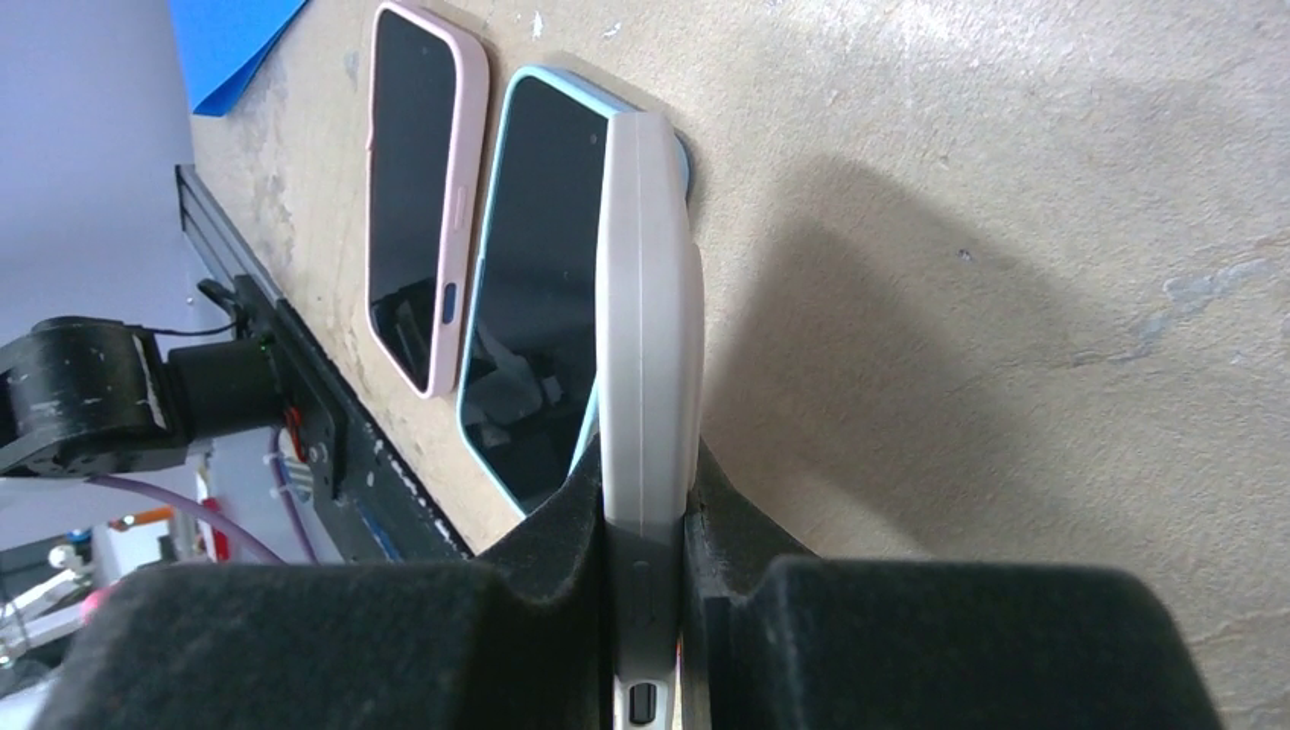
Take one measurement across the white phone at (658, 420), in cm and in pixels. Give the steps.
Actual size ≈ 1.2 cm
Edge pixels: (598, 420), (697, 420)
Size in the image = 697 − 598 = 99 px
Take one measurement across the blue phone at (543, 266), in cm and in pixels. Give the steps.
Actual size ≈ 15.2 cm
Edge pixels: (515, 504), (567, 71)
Size in the image = √((567 − 515)² + (504 − 71)²) = 436 px
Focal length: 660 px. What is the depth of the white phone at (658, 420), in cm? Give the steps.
Distance from the camera = focal length × actual size / size in the image = 660 × 1.2 / 99 = 8.0 cm
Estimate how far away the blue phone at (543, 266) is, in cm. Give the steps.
Distance from the camera = focal length × actual size / size in the image = 660 × 15.2 / 436 = 23.0 cm
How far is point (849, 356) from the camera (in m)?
0.151
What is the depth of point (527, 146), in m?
0.203
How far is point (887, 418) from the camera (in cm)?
14.6
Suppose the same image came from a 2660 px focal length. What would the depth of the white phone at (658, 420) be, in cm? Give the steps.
Distance from the camera = focal length × actual size / size in the image = 2660 × 1.2 / 99 = 32.2 cm
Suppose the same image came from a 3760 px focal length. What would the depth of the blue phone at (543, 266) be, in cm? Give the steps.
Distance from the camera = focal length × actual size / size in the image = 3760 × 15.2 / 436 = 131.1 cm
